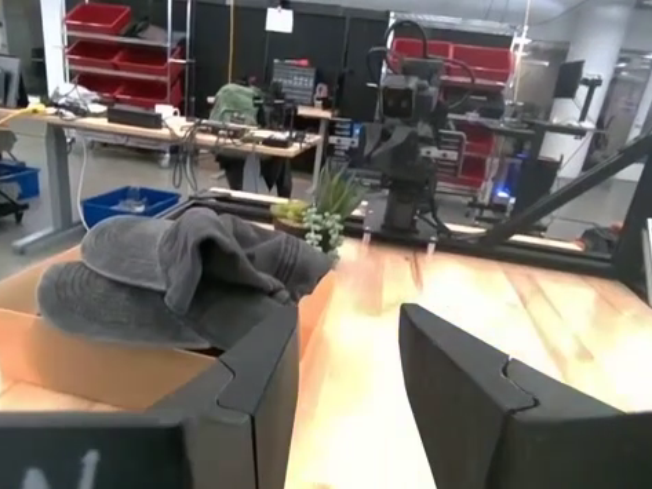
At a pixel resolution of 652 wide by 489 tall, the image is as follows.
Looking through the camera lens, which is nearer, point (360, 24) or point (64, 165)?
point (64, 165)

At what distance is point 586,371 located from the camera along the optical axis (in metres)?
0.464

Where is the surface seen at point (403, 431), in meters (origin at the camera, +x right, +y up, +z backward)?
(0.060, -0.147, -0.349)

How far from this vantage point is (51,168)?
3035 millimetres

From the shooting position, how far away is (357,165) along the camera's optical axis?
612mm

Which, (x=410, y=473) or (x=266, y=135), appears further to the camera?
(x=266, y=135)

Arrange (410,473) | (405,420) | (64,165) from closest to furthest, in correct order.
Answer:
(410,473) < (405,420) < (64,165)

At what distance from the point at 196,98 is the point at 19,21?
1.800 metres

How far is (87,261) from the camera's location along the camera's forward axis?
31.5cm

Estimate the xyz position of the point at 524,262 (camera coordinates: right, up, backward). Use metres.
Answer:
(0.334, -0.030, -0.762)

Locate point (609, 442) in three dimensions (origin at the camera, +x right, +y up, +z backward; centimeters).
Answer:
(2.6, -1.8, -4.1)

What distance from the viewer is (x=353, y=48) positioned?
467.2cm

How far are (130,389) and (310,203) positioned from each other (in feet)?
1.278

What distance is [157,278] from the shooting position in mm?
293

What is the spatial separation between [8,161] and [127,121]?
169.6 centimetres

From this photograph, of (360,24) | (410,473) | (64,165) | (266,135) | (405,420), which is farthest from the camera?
(360,24)

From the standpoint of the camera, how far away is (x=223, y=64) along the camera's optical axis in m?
4.863

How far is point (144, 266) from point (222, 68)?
508.0 cm

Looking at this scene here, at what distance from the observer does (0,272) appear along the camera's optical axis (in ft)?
8.275

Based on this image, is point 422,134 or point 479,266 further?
point 479,266

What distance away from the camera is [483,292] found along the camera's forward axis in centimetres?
62.5

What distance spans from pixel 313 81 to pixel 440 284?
4481 millimetres

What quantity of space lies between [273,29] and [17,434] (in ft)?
17.182
